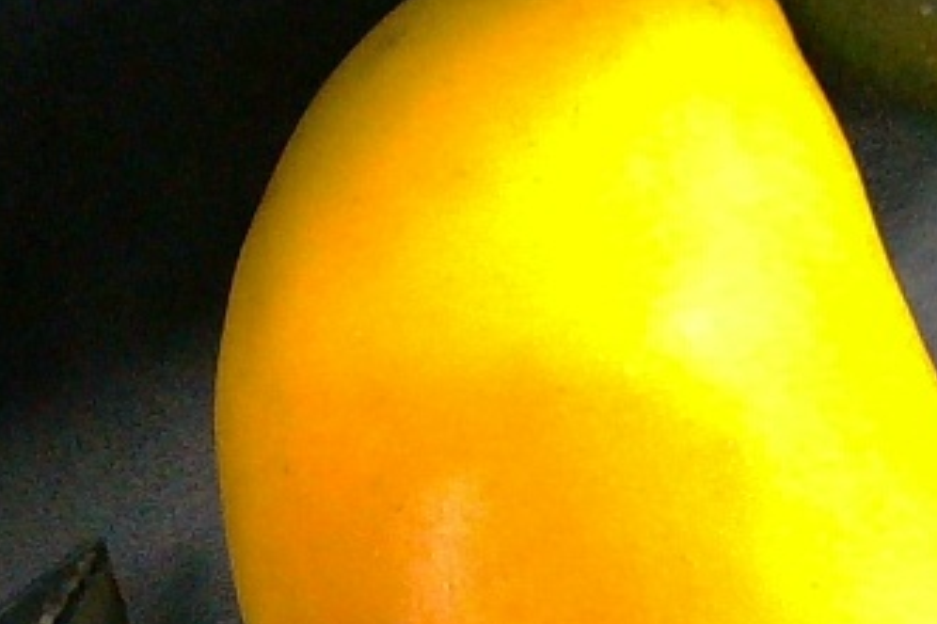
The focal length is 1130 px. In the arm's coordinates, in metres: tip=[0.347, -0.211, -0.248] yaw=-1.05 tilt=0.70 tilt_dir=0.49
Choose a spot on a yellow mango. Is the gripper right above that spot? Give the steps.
Yellow mango: at (636, 532)
Going straight down, the gripper lands at: (555, 570)
Error right in the image ≈ 0.002 m
Error up in the image ≈ 0.003 m
Image right, in the arm's axes = (cos(yaw), sin(yaw)) = (cos(-1.05), sin(-1.05)) = (0.498, -0.867)
Image up, in the arm's axes = (-sin(yaw), cos(yaw)) = (0.867, 0.498)
Move = error right × image right + error up × image up = 0.002 × (0.498, -0.867) + 0.003 × (0.867, 0.498) = (0.004, 0.000) m
Target = tip + move = (0.347, -0.211) + (0.004, 0.000) = (0.351, -0.211) m
Distance to move = √(0.004² + 0.000²) = 0.004 m
Lined up (within 0.02 m)? 0.004 < 0.02, so yes
